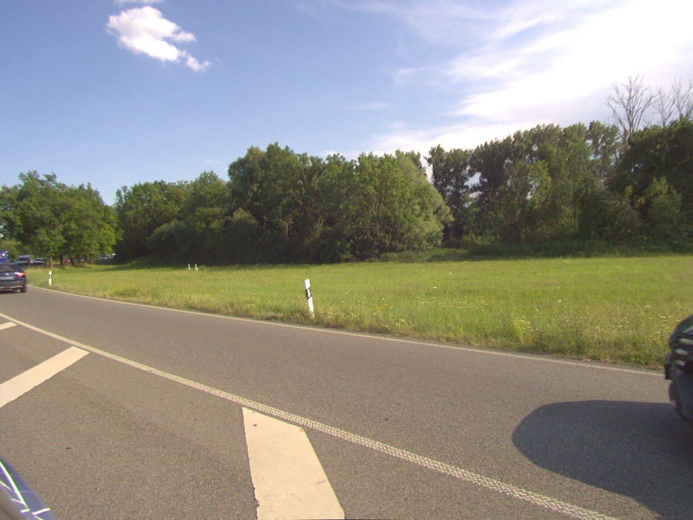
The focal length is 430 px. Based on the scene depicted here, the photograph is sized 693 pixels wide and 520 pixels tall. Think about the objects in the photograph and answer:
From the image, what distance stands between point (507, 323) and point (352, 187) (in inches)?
1635

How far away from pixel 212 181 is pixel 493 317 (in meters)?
70.4

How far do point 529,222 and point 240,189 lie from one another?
45.3 metres

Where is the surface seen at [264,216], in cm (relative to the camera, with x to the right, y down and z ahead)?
(-1187, -620, 6243)

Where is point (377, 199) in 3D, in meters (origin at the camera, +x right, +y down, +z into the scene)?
(4.44, -8.37, 61.64)

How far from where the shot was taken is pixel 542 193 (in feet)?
141

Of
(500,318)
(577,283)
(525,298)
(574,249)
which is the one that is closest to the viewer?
(500,318)

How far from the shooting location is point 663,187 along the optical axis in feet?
122

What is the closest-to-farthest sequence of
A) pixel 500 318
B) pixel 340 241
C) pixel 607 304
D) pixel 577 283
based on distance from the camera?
pixel 500 318 → pixel 607 304 → pixel 577 283 → pixel 340 241

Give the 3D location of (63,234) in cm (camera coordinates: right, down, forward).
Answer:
(-4740, -421, 7257)

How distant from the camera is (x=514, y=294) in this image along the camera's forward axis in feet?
43.9

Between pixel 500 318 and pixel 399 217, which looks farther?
pixel 399 217

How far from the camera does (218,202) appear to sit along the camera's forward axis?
71.8 meters

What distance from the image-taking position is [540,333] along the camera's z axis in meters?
6.73

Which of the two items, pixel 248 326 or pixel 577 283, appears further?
pixel 577 283

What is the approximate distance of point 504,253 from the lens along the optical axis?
42.7 metres

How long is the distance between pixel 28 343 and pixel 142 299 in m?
9.09

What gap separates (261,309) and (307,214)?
50746 millimetres

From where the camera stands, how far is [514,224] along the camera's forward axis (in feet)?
145

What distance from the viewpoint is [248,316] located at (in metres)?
11.5

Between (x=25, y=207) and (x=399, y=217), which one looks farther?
(x=25, y=207)

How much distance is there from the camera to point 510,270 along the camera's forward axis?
2879 centimetres

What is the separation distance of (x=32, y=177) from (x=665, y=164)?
8648 cm
